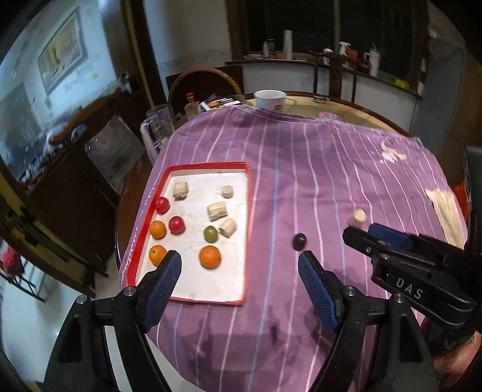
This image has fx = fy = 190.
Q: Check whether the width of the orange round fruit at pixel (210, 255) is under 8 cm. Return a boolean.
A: True
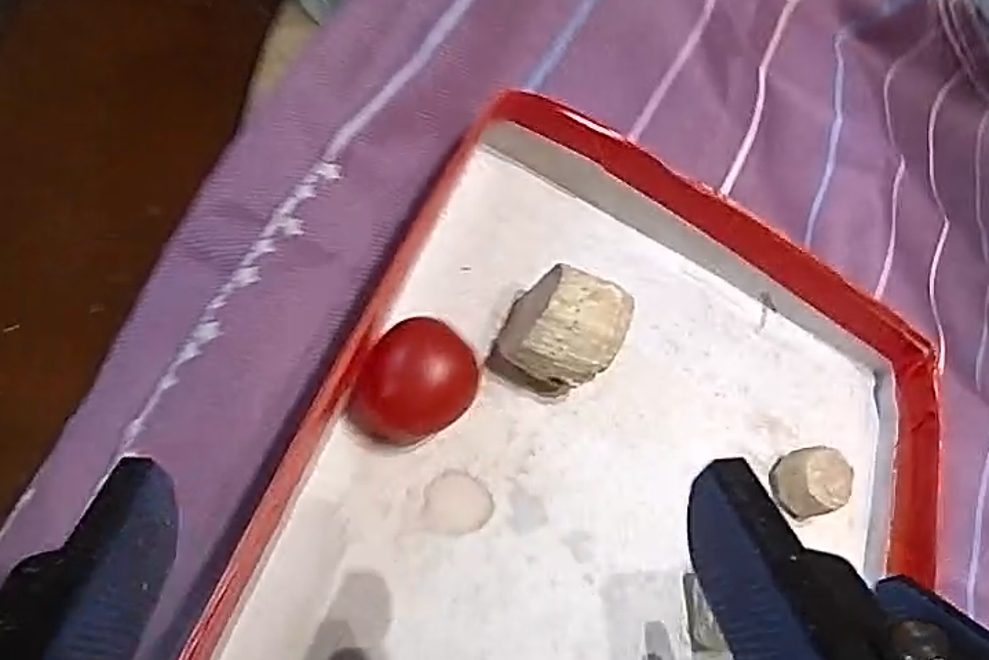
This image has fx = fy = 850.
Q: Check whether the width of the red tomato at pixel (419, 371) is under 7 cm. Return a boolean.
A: True
